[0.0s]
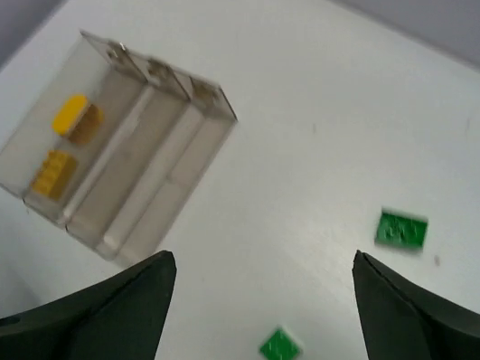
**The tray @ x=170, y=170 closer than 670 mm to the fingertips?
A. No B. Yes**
B.

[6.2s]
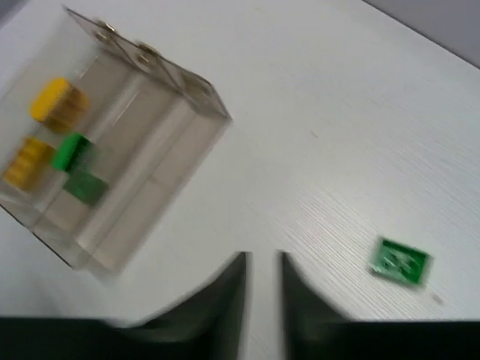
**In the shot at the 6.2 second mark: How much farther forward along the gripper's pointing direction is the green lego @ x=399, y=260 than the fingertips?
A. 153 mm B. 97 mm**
B.

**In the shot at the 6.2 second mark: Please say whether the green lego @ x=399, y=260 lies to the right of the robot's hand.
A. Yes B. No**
A.

